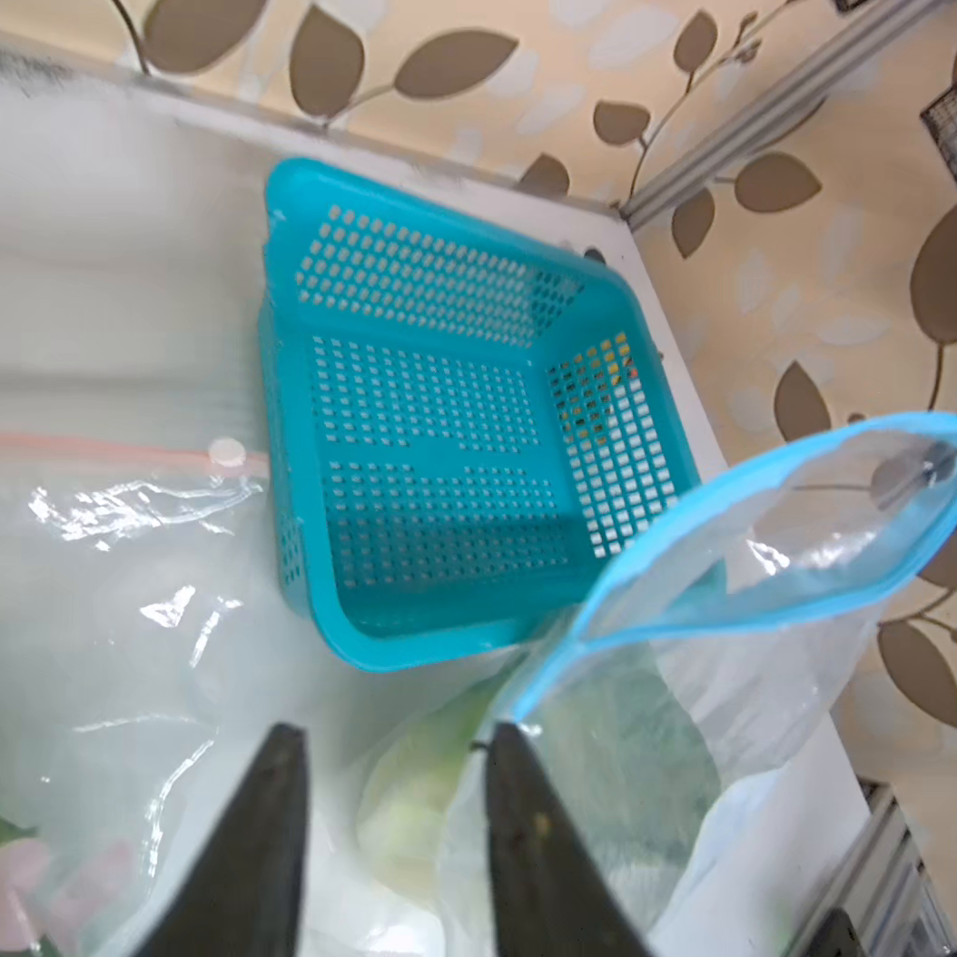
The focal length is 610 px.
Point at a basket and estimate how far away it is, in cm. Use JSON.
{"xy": [480, 451], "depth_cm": 49.6}
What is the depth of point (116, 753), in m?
0.282
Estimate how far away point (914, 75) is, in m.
0.653
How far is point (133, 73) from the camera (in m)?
0.447
